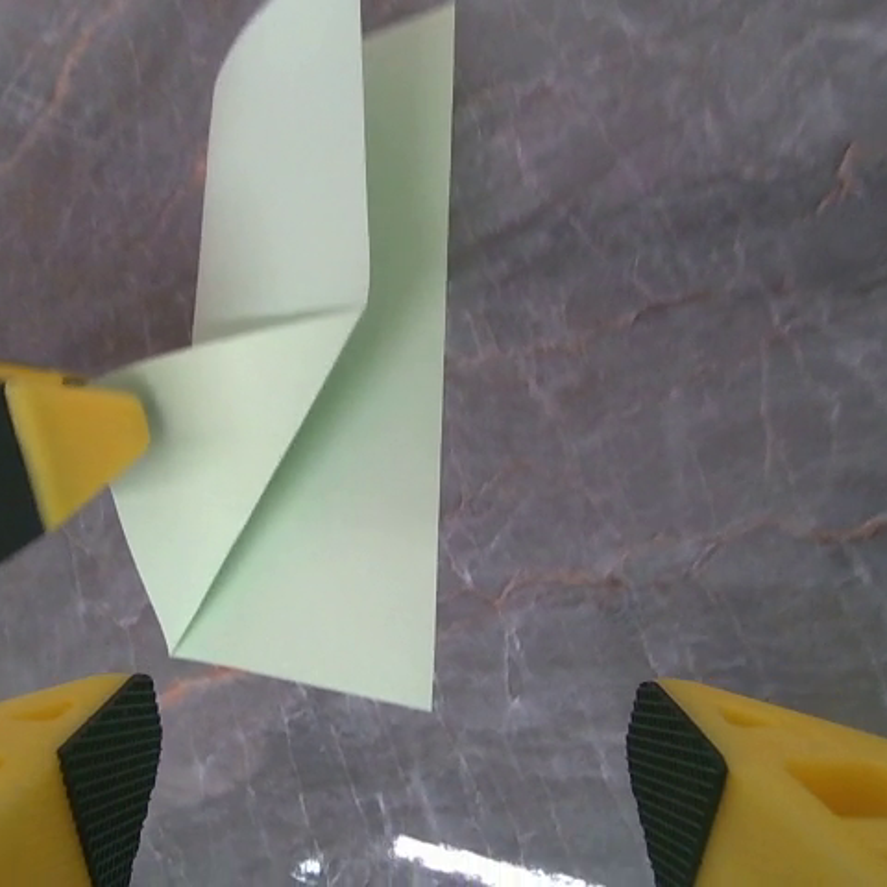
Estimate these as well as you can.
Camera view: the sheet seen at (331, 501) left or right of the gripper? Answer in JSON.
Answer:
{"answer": "left"}
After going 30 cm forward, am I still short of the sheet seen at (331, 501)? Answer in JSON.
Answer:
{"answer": false}
